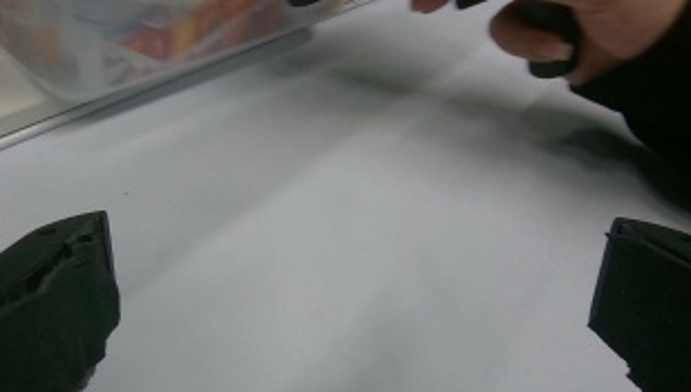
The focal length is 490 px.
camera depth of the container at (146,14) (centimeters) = 17.9
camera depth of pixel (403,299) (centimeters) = 19.1
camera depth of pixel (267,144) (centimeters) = 22.8
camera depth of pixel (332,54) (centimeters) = 30.0
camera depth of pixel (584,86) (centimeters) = 25.8
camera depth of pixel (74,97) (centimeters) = 18.8
